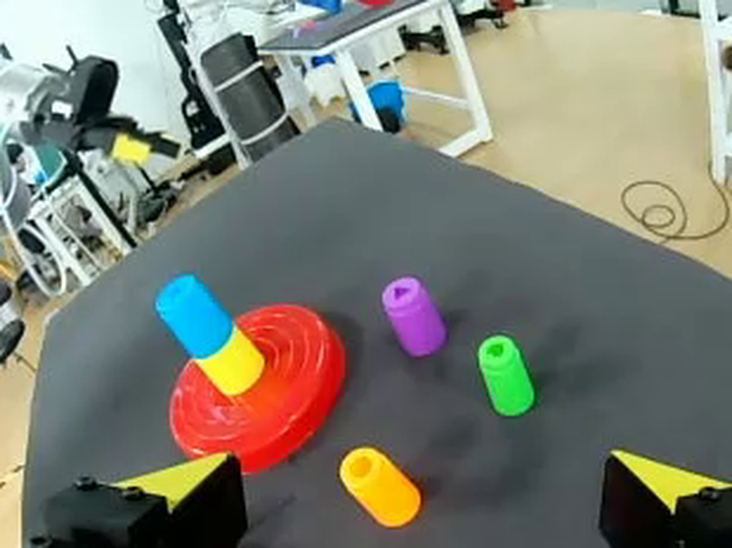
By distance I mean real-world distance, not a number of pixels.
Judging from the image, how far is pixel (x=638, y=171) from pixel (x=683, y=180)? approx. 171 millimeters
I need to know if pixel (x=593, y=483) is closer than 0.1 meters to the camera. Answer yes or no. no
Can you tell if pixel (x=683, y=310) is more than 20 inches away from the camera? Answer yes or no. no
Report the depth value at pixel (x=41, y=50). approx. 2679 millimeters
